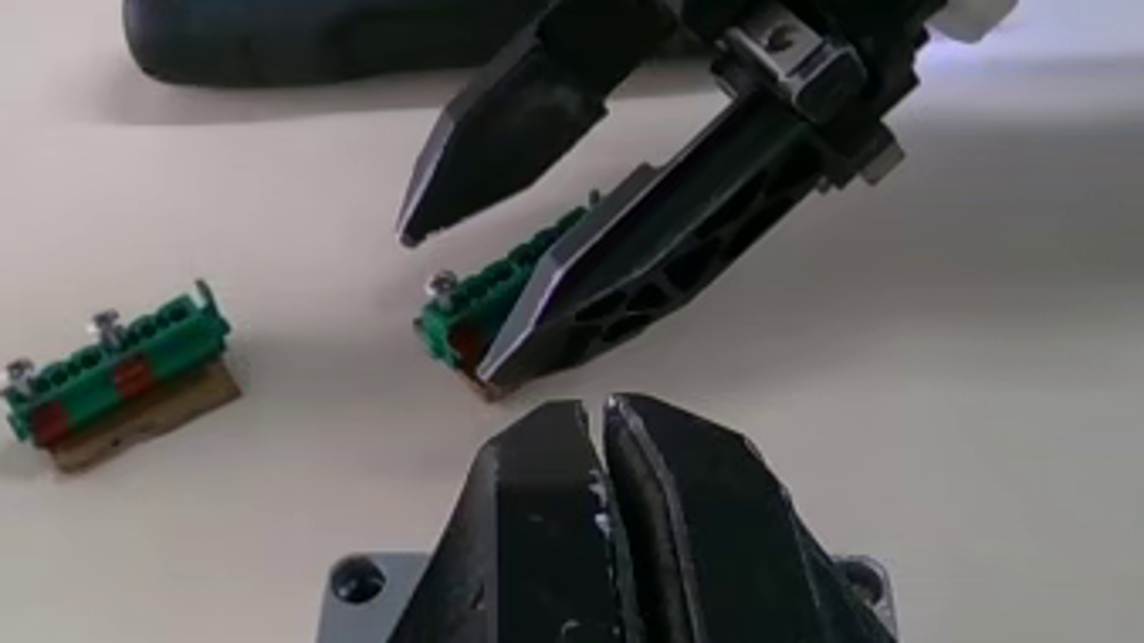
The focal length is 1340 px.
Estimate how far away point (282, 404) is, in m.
0.289
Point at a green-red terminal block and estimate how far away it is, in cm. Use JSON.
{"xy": [147, 373], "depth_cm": 28.7}
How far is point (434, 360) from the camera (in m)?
0.291
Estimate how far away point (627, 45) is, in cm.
27.9
